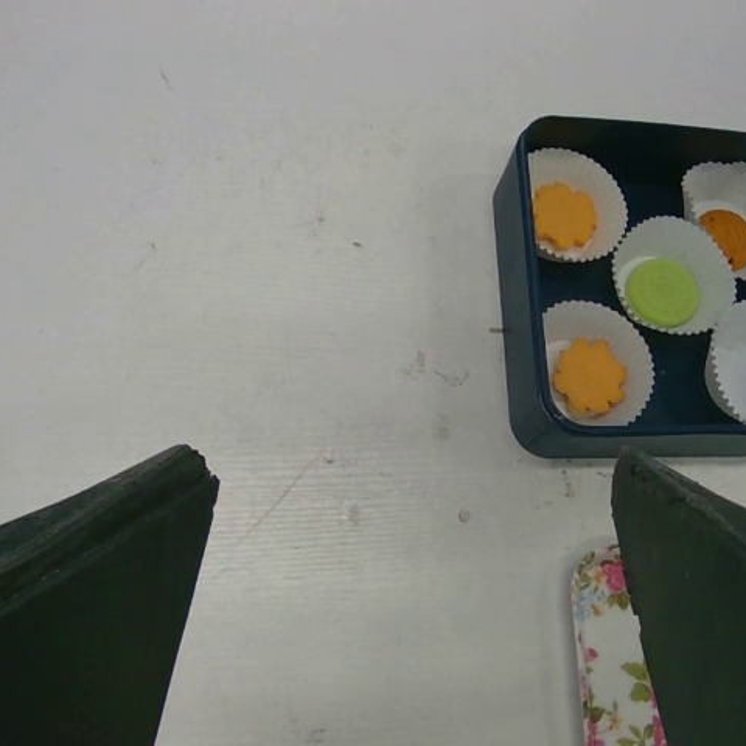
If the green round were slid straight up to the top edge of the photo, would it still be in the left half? no
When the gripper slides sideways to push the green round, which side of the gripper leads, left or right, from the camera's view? right
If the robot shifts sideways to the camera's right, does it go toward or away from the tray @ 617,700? toward
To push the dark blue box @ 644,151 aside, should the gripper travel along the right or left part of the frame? right
